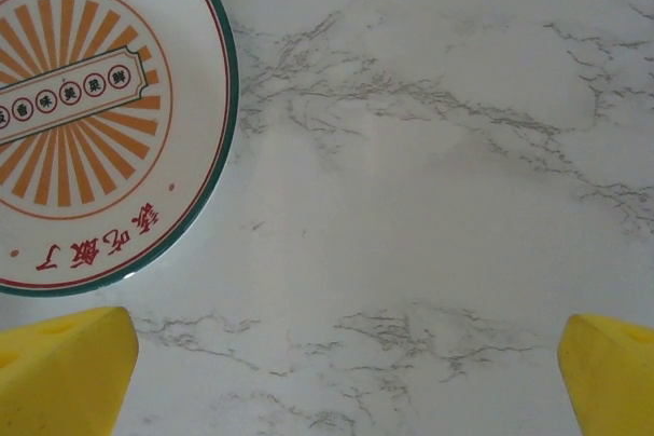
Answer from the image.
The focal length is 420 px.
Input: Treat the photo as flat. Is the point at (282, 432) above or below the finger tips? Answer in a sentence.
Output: In the photo, the point at (282, 432) is below the finger tips.
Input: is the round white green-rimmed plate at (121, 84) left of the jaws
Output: yep
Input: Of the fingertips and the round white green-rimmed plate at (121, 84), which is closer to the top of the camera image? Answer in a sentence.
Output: The round white green-rimmed plate at (121, 84) is closer to the top edge than the fingertips.
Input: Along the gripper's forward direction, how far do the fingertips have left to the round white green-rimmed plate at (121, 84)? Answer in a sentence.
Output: Along the gripper's pointing direction, the round white green-rimmed plate at (121, 84) lies ahead of the fingertips by 15.3 centimeters.
